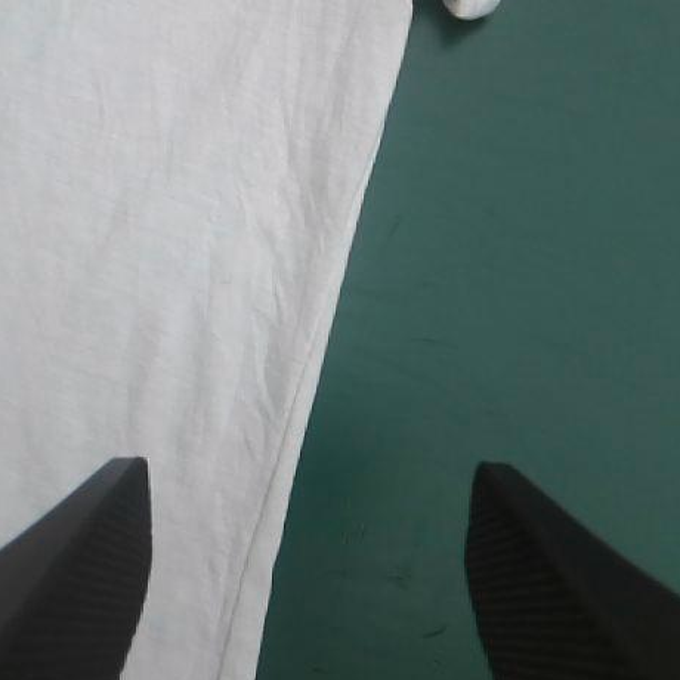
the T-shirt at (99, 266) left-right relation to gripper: left
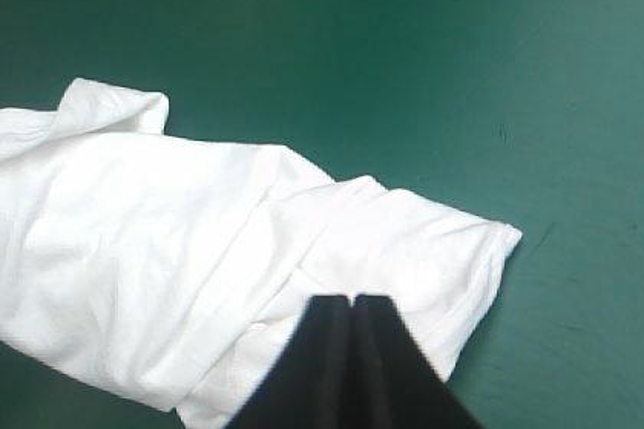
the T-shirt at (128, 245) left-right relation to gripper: left
